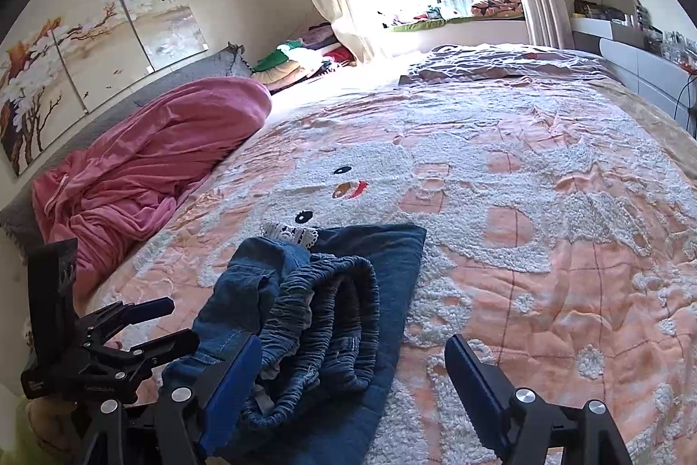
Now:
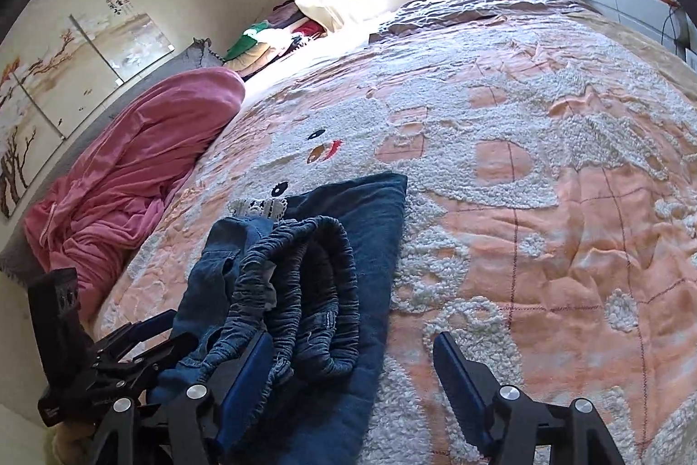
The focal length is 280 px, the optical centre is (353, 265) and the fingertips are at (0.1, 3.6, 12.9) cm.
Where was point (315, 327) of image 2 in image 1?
[342, 348]
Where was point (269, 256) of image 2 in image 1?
[313, 285]
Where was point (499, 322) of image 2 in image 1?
[490, 362]
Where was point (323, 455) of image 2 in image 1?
[337, 456]
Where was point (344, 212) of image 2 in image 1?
[370, 253]
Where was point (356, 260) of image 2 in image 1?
[379, 297]
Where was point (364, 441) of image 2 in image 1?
[370, 447]
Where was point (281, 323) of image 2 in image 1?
[313, 341]
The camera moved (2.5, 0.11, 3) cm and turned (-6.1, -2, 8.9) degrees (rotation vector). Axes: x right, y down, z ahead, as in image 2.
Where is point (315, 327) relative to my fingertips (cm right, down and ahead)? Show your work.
In image 1: (342, 348)
Lens distortion: small
Without the rotation = (342, 348) rotated by (6.1, 2, -8.9) degrees = (362, 316)
Disparity in x = 362 - 315 = 47 px
Pixels from centre = 362 - 353 = 9 px
Depth = (focal length * move right - pixels from centre * move ahead) / disparity = (280 * 2.5 - 9 * 3) / 47 = (700 - 27) / 47 = 673 / 47 = 14.3 cm
Right of the camera = (x - centre x) * depth / focal length = (315 - 353) * 14.3 / 280 = -1.9 cm
Down from the camera = (y - centre y) * depth / focal length = (327 - 265) * 14.3 / 280 = 3.2 cm
From the fingertips = (right, down, depth) - fingertips = (-1.9, 3.2, 14.3) - (0.1, 3.6, 12.9) = (-2.0, -0.4, 1.4) cm
Would the fingertips close on that exact spot? maybe
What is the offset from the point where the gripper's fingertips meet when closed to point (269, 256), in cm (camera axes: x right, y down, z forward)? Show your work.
In image 1: (313, 285)
Lens distortion: small
Without the rotation = (313, 285) rotated by (6.1, 2, -8.9) degrees = (324, 260)
Disparity in x = 324 - 269 = 55 px
Pixels from centre = 324 - 353 = -29 px
Depth = (focal length * move right - pixels from centre * move ahead) / disparity = (280 * 2.5 - (-29) * 3) / 55 = (700 - (-87)) / 55 = 787 / 55 = 14.3 cm
Right of the camera = (x - centre x) * depth / focal length = (269 - 353) * 14.3 / 280 = -4.3 cm
Down from the camera = (y - centre y) * depth / focal length = (256 - 265) * 14.3 / 280 = -0.5 cm
From the fingertips = (right, down, depth) - fingertips = (-4.3, -0.5, 14.3) - (0.1, 3.6, 12.9) = (-4.4, -4.1, 1.4) cm
Would the fingertips close on that exact spot? no
